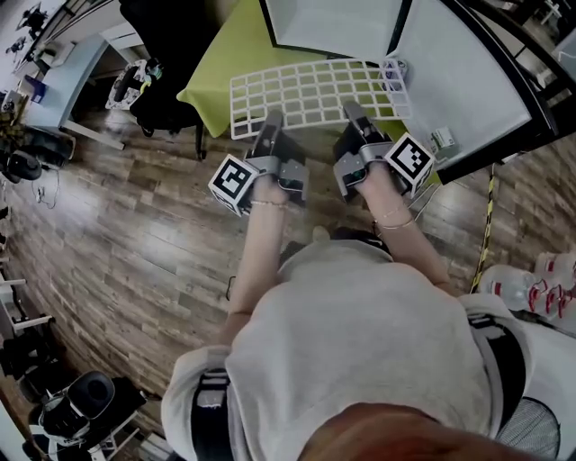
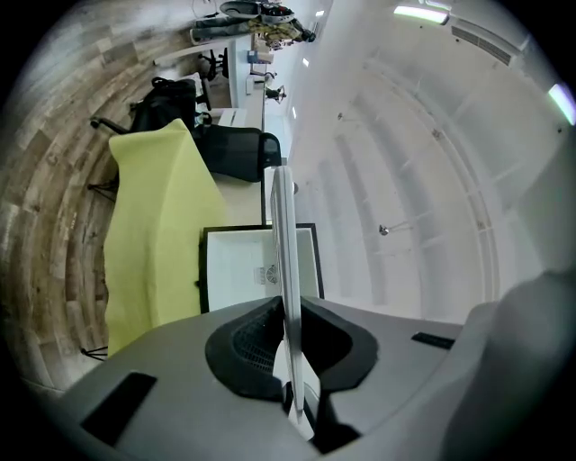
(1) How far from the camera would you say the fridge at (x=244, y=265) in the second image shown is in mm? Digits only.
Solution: 710
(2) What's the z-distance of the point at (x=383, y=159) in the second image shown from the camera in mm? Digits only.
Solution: 2515
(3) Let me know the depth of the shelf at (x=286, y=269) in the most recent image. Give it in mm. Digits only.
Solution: 87
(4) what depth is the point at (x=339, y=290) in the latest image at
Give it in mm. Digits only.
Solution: 3746
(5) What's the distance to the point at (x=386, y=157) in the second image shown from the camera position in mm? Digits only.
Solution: 2438
